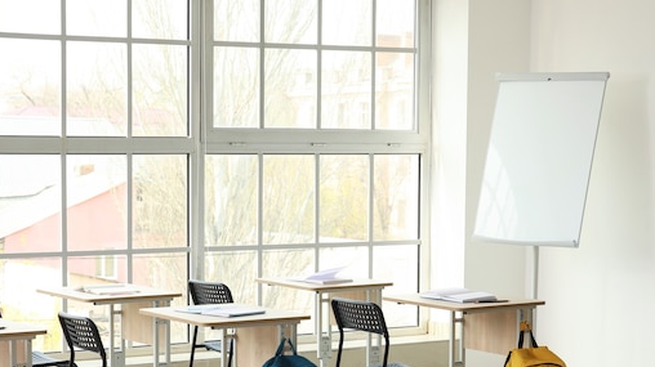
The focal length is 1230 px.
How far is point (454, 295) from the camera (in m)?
6.039
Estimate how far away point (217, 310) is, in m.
5.457
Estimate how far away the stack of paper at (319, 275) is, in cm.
680.5
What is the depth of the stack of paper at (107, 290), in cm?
631.6
